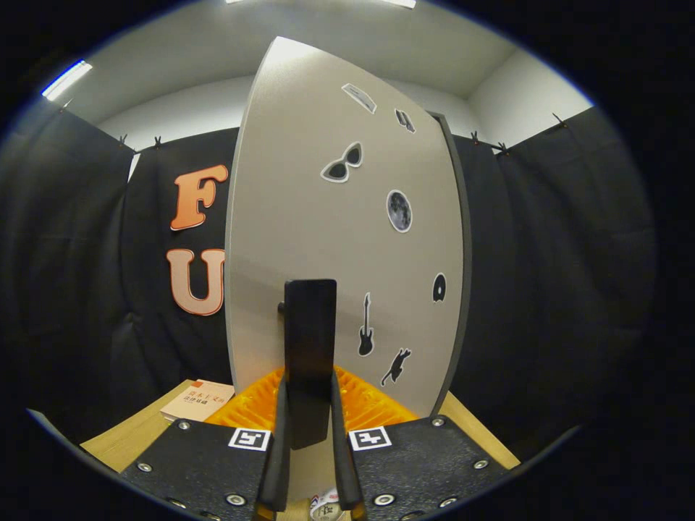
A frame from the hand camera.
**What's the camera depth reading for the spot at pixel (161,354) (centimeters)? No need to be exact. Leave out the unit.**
68

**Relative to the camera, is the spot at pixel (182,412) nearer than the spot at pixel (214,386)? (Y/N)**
Y

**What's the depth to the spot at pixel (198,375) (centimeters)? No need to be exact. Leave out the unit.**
71

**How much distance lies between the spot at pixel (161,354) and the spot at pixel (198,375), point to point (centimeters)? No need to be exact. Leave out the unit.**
20

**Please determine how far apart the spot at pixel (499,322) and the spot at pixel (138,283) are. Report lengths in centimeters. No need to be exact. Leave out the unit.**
161

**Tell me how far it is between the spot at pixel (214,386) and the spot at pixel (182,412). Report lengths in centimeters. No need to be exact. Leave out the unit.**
18

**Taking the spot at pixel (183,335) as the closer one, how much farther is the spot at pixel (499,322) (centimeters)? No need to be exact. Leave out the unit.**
20

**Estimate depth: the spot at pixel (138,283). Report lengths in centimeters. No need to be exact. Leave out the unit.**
69

